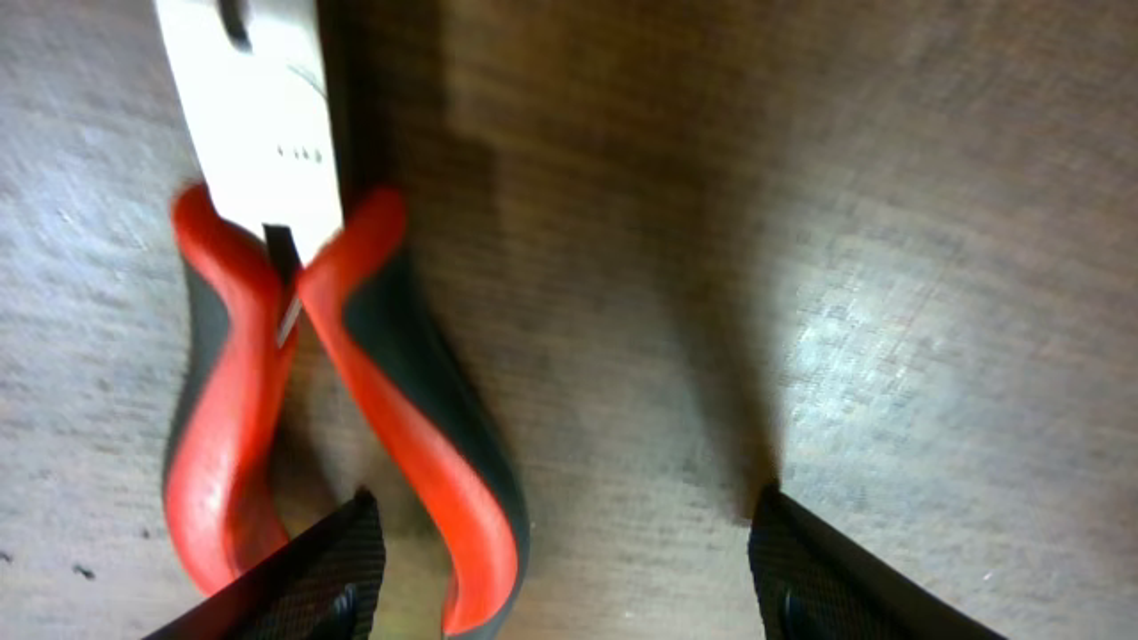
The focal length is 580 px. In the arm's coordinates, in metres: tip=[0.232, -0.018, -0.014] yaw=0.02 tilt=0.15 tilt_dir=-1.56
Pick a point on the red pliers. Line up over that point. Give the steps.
Red pliers: pixel (242, 45)
Spot straight below the gripper: (564, 513)
Error right in the image ≈ -0.025 m
Error up in the image ≈ 0.075 m
Image right, in the arm's axes = (cos(yaw), sin(yaw)) = (cos(0.02), sin(0.02)) = (1.000, 0.020)
Image up, in the arm's axes = (-sin(yaw), cos(yaw)) = (-0.020, 1.000)
Move = error right · image right + error up · image up = -0.025 · (1.000, 0.020) + 0.075 · (-0.020, 1.000) = (-0.027, 0.074) m
Target = tip + move = (0.232, -0.018) + (-0.027, 0.074) = (0.205, 0.056) m
Length of the move = √((-0.027)² + 0.074²) = 0.079 m
Lined up to begin with (within 0.02 m)? 0.079 ≥ 0.02, so no
